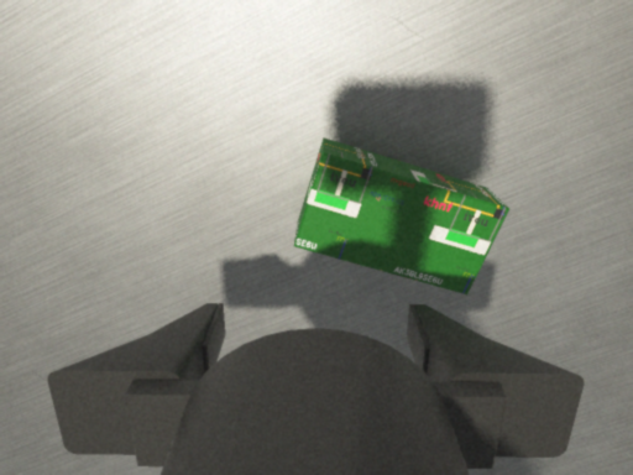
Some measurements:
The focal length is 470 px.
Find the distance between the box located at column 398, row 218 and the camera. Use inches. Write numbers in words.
Seven inches.
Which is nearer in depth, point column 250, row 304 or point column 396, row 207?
Point column 396, row 207.
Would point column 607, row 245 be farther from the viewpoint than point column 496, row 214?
Yes.
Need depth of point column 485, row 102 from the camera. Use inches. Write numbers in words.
Eight inches.
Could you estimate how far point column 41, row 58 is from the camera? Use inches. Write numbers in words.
Eight inches.
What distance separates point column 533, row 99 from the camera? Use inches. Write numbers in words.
Eight inches.
